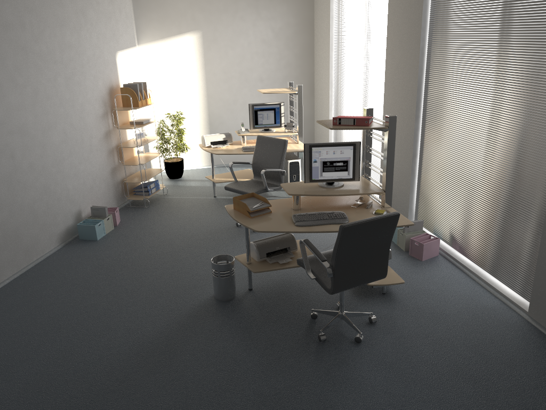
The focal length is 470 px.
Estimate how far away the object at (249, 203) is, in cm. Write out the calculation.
Opposite edges: (233, 207), (267, 199)
True size ≈ 32.5 cm
Size in pixels = √((267 - 233)² + (207 - 199)²) = 35 px
Distance = focal length · true size / size in pixels = 470 · 32.5 / 35 = 436.4 cm
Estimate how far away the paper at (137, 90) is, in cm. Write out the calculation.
Opposite edges: (134, 82), (139, 100)
True size ≈ 26.2 cm
Size in pixels = √((139 - 134)² + (100 - 82)²) = 19 px
Distance = focal length · true size / size in pixels = 470 · 26.2 / 19 = 648.1 cm
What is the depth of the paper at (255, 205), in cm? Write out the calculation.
Opposite edges: (240, 200), (270, 205)
True size ≈ 28.5 cm
Size in pixels = √((270 - 240)² + (205 - 200)²) = 30 px
Distance = focal length · true size / size in pixels = 470 · 28.5 / 30 = 446.5 cm
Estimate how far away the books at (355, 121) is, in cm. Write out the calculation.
Opposite edges: (332, 120), (372, 120)
True size ≈ 36.1 cm
Size in pixels = 372 - 332 = 40 px
Distance = focal length · true size / size in pixels = 470 · 36.1 / 40 = 424.2 cm
